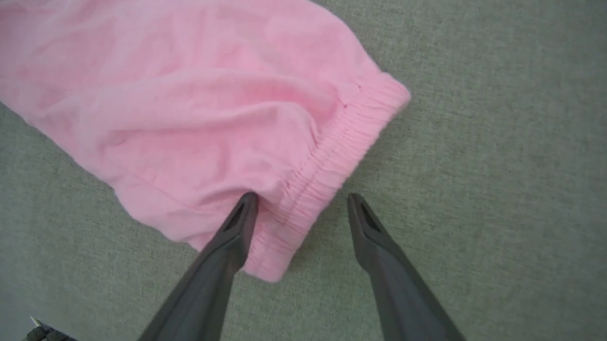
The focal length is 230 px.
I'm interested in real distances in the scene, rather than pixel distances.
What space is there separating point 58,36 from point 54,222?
0.122 m

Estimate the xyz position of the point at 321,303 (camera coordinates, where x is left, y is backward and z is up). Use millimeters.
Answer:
(-11, -130, -76)

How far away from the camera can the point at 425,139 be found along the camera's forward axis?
5.06 inches

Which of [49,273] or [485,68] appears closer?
[485,68]

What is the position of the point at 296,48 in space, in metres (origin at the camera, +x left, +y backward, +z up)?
(0.003, -0.123, 0.063)

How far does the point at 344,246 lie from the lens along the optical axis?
0.128m

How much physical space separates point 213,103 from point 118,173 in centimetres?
6.8

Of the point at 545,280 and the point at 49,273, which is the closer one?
the point at 545,280

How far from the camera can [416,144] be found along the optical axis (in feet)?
0.421

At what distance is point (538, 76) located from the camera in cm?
13.1

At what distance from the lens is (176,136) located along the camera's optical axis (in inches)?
5.01

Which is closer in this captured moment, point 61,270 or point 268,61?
point 268,61

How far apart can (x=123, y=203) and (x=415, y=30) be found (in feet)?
0.649

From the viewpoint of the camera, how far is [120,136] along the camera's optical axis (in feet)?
0.421

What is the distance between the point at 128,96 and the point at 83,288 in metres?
0.133

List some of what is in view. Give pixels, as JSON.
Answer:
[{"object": "hem band", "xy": [332, 151]}]

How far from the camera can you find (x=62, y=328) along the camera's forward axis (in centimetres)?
15.2

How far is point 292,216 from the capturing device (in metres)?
0.109
